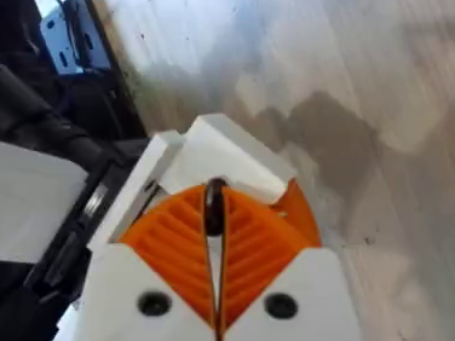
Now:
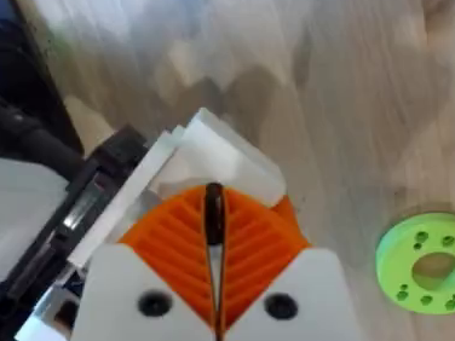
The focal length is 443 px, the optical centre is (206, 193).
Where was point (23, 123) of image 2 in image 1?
[69, 131]
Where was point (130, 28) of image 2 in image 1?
[200, 66]
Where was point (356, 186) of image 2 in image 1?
[436, 215]
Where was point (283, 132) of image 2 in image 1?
[349, 156]
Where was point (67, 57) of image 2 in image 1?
[150, 97]
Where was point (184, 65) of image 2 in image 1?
[249, 97]
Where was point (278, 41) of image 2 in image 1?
[337, 64]
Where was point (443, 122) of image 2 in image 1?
out of view
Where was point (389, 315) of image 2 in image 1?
out of view
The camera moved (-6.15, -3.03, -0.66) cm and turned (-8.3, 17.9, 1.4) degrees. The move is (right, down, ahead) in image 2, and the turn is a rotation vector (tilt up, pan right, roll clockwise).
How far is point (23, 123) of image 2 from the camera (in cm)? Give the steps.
In image 1: (69, 131)
Lens distortion: small
With the camera's turn undone = (69, 131) rotated by (8.3, -17.9, -1.4) degrees = (-117, 52)
Shift in x = -117 - 23 = -140 px
Pixels from centre = -117 - 206 = -323 px
Depth = (focal length · move right - pixels from centre · move ahead) / shift = (443 · (-6.15) - (-323) · (-0.66)) / (-140) = (-2724.45 - 213.18) / (-140) = -2937.63 / (-140) = 21.0 cm
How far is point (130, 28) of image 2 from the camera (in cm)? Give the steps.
In image 1: (200, 66)
Lens distortion: small
With the camera's turn undone = (200, 66) rotated by (8.3, -17.9, -1.4) degrees = (47, -15)
Shift in x = 47 - 130 = -83 px
Pixels from centre = 47 - 206 = -159 px
Depth = (focal length · move right - pixels from centre · move ahead) / shift = (443 · (-6.15) - (-159) · (-0.66)) / (-83) = (-2724.45 - 104.94) / (-83) = -2829.39 / (-83) = 34.1 cm
